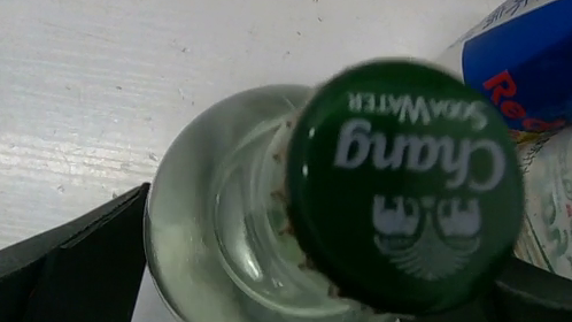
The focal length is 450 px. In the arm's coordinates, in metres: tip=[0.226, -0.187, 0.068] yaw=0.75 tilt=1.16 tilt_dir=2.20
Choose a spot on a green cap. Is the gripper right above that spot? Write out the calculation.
Green cap: pixel (402, 184)
Spot straight below the gripper: (267, 200)
Error right in the picture ~ -0.006 m, ignoring height (the point only appears right of the landing spot because of the viewpoint)
Error up in the picture ~ -0.012 m, ignoring height (the point only appears above the landing spot because of the viewpoint)
Picture right, in the arm's axes = (cos(yaw), sin(yaw)) = (cos(0.75), sin(0.75)) = (0.732, 0.682)
Picture up, in the arm's axes = (-sin(yaw), cos(yaw)) = (-0.682, 0.732)
Move = error right * picture right + error up * picture up = -0.006 * (0.732, 0.682) + (-0.012) * (-0.682, 0.732) = (0.004, -0.013) m
Goal = tip + move = (0.226, -0.187) + (0.004, -0.013) = (0.230, -0.200) m
Length of the move = sqrt(0.004**2 + (-0.013)**2) = 0.014 m
Lined up (within 0.02 m)? 0.014 < 0.02, so yes
